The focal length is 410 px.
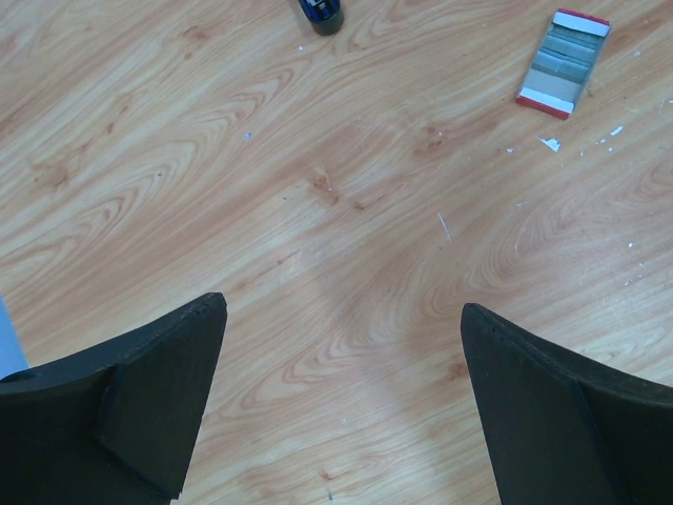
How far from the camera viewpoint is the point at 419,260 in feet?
1.000

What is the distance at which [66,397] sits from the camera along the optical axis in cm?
6.6

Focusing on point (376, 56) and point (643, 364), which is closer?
point (643, 364)

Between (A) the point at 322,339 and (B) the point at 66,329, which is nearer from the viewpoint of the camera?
(A) the point at 322,339

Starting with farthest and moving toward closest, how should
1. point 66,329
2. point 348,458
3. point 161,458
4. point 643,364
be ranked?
1. point 66,329
2. point 348,458
3. point 643,364
4. point 161,458

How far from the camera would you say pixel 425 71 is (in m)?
0.310

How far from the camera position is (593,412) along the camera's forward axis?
6.9cm

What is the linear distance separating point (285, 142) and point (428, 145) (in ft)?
0.372

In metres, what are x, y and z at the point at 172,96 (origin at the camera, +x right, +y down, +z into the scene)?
(-0.148, -0.140, 0.356)

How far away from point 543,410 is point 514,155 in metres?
0.246

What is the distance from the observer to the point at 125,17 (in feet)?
1.212

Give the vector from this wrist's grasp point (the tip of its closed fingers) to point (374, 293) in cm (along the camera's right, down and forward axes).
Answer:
(2.5, 0.9, 16.2)

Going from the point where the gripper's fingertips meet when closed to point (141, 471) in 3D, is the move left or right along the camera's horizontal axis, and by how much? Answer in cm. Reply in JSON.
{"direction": "left", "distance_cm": 4.5}

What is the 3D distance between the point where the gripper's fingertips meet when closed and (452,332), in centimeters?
17.2

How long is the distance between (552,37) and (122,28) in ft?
1.189

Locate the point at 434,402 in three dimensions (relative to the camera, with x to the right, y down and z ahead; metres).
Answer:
(0.067, 0.106, 0.298)

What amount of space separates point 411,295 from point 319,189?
4.27 inches

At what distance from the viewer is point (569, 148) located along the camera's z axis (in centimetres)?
28.5

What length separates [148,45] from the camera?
363 mm

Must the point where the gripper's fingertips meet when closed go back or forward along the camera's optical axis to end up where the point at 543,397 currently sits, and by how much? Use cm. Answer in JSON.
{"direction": "back", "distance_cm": 6.2}

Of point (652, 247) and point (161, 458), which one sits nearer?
point (161, 458)

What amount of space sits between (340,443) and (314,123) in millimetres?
249

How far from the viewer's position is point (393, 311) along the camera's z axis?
30.7 centimetres

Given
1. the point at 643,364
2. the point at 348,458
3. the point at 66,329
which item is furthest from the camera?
the point at 66,329

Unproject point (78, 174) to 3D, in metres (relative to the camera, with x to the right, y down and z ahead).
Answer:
(-0.243, -0.076, 0.374)

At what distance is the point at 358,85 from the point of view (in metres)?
0.320

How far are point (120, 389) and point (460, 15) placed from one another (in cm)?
33.3
